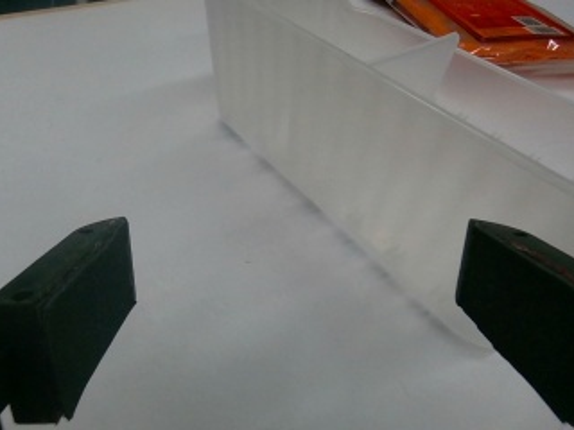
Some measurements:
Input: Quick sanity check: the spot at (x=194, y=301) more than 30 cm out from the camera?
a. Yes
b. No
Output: b.
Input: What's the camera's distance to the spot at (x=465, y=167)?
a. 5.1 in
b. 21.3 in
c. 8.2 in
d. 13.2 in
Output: a.
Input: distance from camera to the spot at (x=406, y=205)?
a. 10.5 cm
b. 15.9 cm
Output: b.
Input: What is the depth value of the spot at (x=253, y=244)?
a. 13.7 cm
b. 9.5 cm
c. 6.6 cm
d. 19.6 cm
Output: d.
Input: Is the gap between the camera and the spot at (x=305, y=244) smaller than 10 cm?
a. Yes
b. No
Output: b.
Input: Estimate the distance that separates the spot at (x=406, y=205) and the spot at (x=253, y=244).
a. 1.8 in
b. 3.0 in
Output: b.
